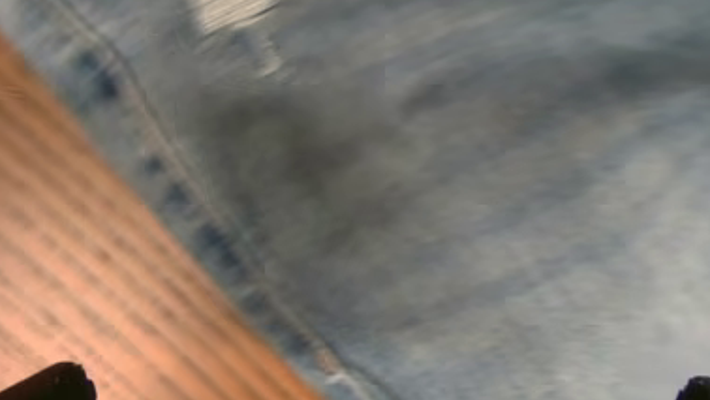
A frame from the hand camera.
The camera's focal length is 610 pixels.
depth to the spot at pixel 267,276:
18 cm
measured distance the spot at pixel 267,276 to the spot at pixel 203,241:
2 cm
the spot at pixel 203,241 depth from viewpoint:
17 cm
the spot at pixel 354,192 observed depth:
17 cm
the spot at pixel 314,4 depth value:
16 cm
the spot at pixel 318,305 z distance from camera:
18 cm
the spot at pixel 282,44 depth from viewpoint:
16 cm
range to the spot at pixel 600,34:
16 cm
